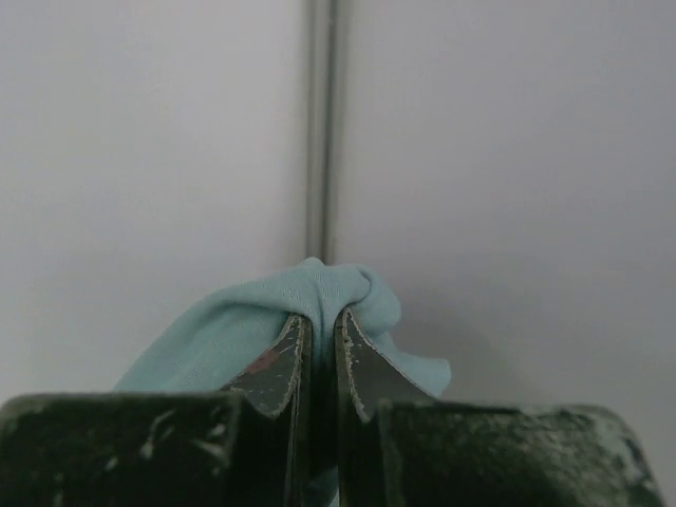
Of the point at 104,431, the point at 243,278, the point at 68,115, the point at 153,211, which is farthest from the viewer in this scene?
the point at 243,278

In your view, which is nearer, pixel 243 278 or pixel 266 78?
pixel 266 78

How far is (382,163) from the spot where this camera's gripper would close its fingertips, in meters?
0.286

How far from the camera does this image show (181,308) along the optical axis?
1.667ft

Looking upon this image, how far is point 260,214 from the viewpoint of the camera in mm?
482

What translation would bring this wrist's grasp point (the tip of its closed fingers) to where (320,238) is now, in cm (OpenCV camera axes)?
(-1.7, -4.3, 34.9)

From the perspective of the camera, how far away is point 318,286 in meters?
0.133

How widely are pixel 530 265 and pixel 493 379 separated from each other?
139 millimetres

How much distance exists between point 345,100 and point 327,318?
323 millimetres

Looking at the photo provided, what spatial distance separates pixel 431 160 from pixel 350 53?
0.124m

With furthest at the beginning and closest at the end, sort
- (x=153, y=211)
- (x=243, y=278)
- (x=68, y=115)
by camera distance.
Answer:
(x=243, y=278), (x=153, y=211), (x=68, y=115)

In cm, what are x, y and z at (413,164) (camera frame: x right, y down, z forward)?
(7.3, -8.9, 39.7)

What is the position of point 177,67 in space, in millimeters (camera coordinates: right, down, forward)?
(-144, -172, 371)

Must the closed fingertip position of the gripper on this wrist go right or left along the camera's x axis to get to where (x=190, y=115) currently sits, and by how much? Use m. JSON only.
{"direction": "left", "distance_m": 0.138}

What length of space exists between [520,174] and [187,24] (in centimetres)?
32.3

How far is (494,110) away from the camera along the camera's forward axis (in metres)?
0.362

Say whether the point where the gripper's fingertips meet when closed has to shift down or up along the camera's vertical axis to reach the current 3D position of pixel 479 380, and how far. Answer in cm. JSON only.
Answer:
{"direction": "down", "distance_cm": 11.7}

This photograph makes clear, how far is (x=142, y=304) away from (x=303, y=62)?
324 mm

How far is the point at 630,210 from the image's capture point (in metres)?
0.357

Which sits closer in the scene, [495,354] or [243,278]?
[495,354]

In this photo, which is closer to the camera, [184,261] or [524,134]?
[524,134]

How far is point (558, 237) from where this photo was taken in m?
0.381

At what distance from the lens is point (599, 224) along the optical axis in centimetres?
36.8

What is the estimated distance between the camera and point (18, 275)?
1.328 ft

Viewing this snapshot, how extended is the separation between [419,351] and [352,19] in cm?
34.0

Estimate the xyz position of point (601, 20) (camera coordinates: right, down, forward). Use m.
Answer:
(0.206, -0.184, 0.319)

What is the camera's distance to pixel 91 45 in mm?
344
